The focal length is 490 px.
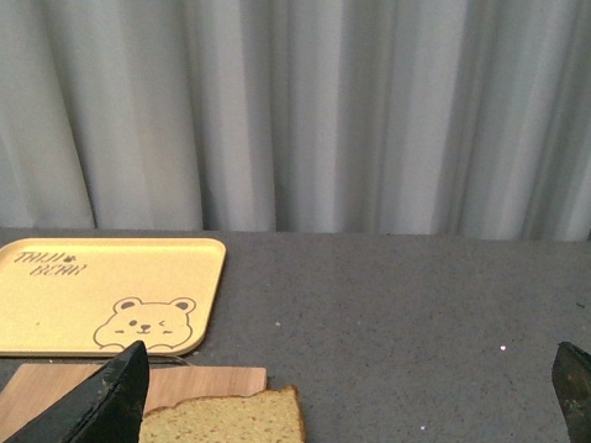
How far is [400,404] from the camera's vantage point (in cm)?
44.2

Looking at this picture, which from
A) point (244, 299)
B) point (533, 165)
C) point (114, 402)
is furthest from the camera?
point (533, 165)

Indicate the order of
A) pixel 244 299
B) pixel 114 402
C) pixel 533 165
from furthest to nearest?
1. pixel 533 165
2. pixel 244 299
3. pixel 114 402

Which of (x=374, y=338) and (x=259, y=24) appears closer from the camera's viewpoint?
(x=374, y=338)

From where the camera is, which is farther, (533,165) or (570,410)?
(533,165)

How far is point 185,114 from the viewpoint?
2.194 feet

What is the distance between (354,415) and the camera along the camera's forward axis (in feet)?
1.415

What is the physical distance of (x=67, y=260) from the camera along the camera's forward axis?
0.666 meters

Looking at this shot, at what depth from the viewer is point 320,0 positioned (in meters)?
0.608

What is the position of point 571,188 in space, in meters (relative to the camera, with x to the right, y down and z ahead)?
(0.397, -0.048, 0.700)

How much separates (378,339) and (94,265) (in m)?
0.386

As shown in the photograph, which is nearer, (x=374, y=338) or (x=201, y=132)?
(x=374, y=338)

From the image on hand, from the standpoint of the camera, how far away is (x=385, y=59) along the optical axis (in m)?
0.657

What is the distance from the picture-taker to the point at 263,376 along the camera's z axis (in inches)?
17.90

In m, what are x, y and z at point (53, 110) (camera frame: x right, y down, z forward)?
(-0.319, -0.146, 0.656)

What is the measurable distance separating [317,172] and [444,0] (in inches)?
10.63

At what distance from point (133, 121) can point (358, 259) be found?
350mm

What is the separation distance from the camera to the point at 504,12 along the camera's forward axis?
622 millimetres

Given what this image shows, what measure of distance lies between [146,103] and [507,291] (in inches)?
20.27

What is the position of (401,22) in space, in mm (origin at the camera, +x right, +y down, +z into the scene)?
(134, -251, 630)

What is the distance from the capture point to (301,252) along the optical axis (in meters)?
0.690

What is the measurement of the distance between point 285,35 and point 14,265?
47.1 cm

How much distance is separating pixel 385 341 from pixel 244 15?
0.414 metres
